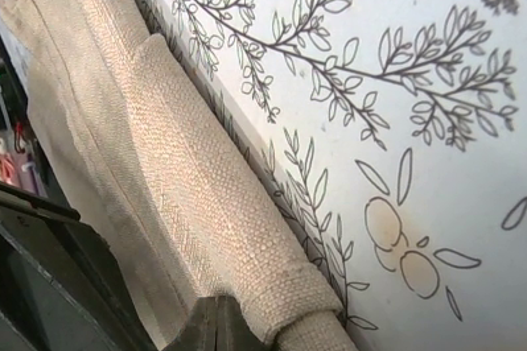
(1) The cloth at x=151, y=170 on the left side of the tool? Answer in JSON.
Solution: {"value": true}
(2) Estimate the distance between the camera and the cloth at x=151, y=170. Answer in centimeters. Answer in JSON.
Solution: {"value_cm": 13.6}
